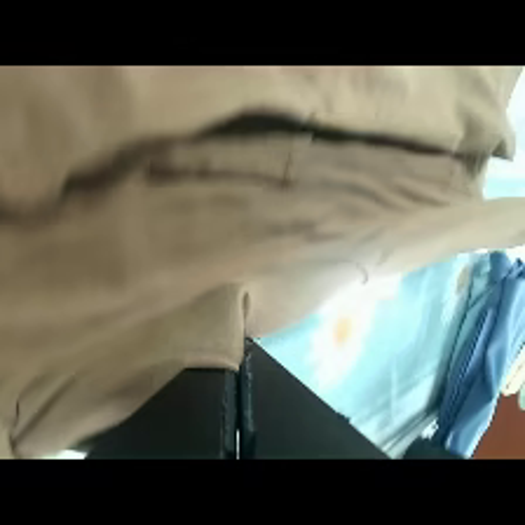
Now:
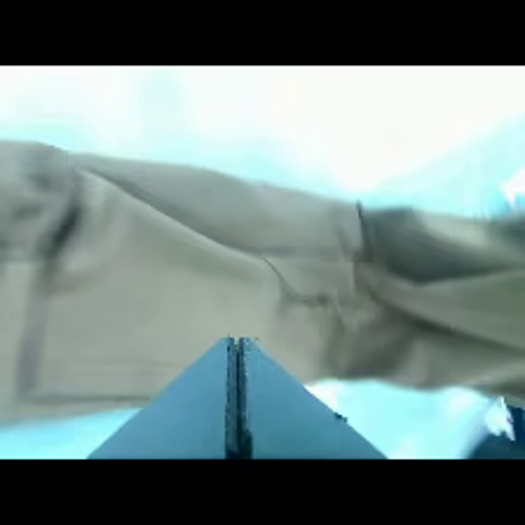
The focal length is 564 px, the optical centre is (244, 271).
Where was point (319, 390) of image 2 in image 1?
[345, 342]
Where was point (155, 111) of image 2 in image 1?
out of view
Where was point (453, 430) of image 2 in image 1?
[400, 427]
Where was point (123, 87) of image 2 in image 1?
out of view
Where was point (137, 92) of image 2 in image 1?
out of view
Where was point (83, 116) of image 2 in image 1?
out of view
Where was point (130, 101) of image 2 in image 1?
out of view
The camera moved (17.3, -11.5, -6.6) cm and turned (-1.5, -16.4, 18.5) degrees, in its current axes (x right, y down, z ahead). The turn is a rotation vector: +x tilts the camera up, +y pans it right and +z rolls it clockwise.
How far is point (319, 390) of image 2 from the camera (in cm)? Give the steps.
In image 1: (345, 342)
Lens distortion: small
Without the rotation = (345, 342) rotated by (1.5, 16.4, -18.5) degrees = (540, 267)
Parallax in x = 540 - 319 = 221 px
Pixels from centre = 540 - 244 = 296 px
Depth = (focal length * move right - pixels from centre * move ahead) / parallax = (564 * 17.3 - 296 * (-6.6)) / 221 = (9757.2 - (-1953.6)) / 221 = 11710.8 / 221 = 53.0 cm
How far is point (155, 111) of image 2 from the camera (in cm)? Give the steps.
In image 1: out of view, so can't triangulate
Depth by eye ≈ 39.9 cm
